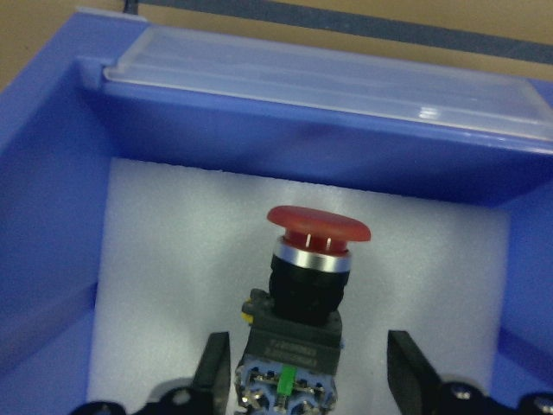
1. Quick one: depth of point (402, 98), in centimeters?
It's about 14.1 cm away.
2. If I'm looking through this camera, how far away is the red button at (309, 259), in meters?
Roughly 0.137 m from the viewpoint.
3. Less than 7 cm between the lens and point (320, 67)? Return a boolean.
False
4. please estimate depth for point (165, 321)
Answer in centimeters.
Estimated at 17.4 cm.
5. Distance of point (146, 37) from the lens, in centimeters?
About 14.3 cm from the camera.
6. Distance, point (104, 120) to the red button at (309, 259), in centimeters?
I'd say 8.9 cm.
